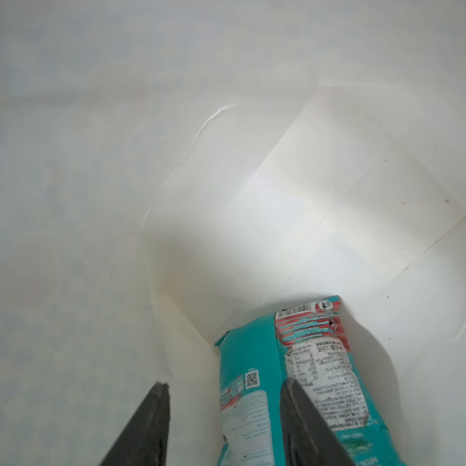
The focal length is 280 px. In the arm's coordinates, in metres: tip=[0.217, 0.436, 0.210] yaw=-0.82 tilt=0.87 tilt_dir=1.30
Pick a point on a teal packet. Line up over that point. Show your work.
Teal packet: at (294, 344)
Spot straight below the gripper: (322, 345)
Gap right in the picture ≈ -0.023 m
Gap up in the picture ≈ -0.001 m
Picture right, in the arm's axes = (cos(yaw), sin(yaw)) = (cos(-0.82), sin(-0.82)) = (0.682, -0.731)
Picture up, in the arm's axes = (-sin(yaw), cos(yaw)) = (0.731, 0.682)
Move = gap right * picture right + gap up * picture up = -0.023 * (0.682, -0.731) + (-0.001) * (0.731, 0.682) = (-0.016, 0.016) m
Goal = tip + move = (0.217, 0.436) + (-0.016, 0.016) = (0.201, 0.452) m
Distance to move = sqrt((-0.016)^2 + 0.016^2) = 0.023 m
Lined up before the move (within 0.02 m)? 0.023 >= 0.02, so no
